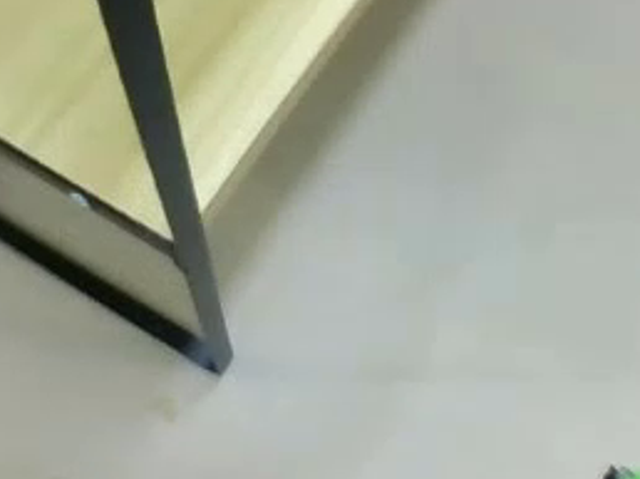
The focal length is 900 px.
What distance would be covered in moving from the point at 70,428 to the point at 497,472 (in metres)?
0.193

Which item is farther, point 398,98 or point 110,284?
point 398,98

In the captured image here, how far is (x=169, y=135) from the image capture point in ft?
0.630

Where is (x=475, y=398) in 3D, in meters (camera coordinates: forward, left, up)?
(0.404, -0.071, -0.073)

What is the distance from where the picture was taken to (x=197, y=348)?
1.314ft

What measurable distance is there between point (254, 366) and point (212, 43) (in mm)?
176

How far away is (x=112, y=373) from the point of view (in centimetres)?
39.7

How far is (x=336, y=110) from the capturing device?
0.452 metres

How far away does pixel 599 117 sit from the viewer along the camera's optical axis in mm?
459

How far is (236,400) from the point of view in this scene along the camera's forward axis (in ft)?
1.303

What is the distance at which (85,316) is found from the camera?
15.98 inches

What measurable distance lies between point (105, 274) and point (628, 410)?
0.257m

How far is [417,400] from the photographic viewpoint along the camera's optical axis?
403 millimetres

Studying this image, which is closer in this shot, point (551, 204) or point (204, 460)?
point (204, 460)

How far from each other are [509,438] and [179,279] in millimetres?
170

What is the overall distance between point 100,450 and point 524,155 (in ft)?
0.826

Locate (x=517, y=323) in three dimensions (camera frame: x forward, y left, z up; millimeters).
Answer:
(418, -94, -40)

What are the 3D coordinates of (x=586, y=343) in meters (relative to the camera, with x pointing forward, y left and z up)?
(0.416, -0.128, -0.050)

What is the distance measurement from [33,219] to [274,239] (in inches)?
4.64

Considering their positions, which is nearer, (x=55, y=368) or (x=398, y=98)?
(x=55, y=368)

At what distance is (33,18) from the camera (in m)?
0.274
